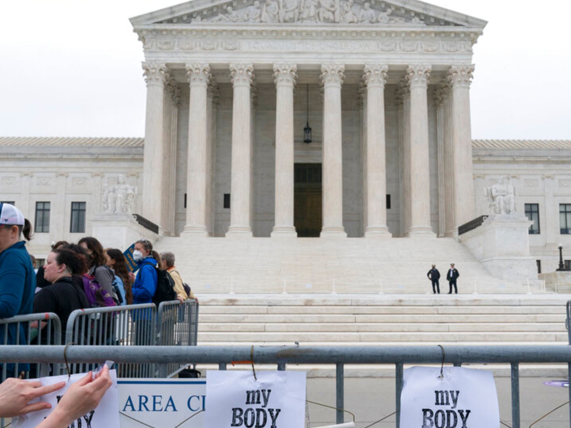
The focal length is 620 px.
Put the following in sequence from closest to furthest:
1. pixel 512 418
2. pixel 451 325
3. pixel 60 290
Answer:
pixel 512 418 < pixel 60 290 < pixel 451 325

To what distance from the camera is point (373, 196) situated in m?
37.3

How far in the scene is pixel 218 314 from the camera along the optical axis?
16056 mm

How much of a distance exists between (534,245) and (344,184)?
51.6 feet

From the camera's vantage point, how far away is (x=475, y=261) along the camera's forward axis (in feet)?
103

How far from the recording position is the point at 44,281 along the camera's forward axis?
739 centimetres

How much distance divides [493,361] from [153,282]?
23.8ft

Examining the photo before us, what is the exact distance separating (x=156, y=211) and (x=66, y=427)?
3545cm

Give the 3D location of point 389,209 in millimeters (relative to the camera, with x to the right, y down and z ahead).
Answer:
(7331, -347, 43641)

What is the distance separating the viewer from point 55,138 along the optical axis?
55067mm

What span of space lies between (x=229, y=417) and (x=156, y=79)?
37624 millimetres

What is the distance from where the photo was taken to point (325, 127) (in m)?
38.1

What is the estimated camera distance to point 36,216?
47791mm

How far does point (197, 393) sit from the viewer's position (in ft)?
9.18

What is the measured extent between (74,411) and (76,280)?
4.19m

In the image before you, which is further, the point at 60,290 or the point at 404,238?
the point at 404,238

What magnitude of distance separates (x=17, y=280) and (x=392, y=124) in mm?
41375

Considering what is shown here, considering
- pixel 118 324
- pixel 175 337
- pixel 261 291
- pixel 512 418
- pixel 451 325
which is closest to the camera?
pixel 512 418

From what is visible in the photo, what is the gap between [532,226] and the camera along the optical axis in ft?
155

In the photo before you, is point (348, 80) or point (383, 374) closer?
point (383, 374)

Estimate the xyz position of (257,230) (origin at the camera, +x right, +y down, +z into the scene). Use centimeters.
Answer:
(-198, 114, 4407)

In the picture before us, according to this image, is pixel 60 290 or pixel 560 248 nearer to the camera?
pixel 60 290

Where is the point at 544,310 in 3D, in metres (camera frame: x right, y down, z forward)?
(7.00, 2.59, 16.62)
